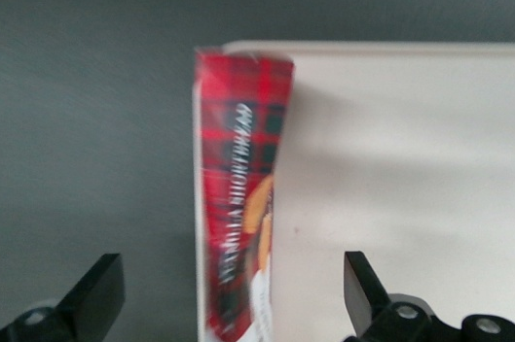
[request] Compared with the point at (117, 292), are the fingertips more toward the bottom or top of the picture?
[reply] The fingertips are nearer the top of the picture than the point at (117, 292).
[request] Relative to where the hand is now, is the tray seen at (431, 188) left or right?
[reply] Right, that's it.
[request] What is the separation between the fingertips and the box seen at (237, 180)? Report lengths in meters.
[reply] Approximately 0.035 m.
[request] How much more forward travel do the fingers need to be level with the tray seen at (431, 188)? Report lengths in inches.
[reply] Approx. 4.3 in.
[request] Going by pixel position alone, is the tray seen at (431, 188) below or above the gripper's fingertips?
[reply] The tray seen at (431, 188) appears above the gripper's fingertips in the image.
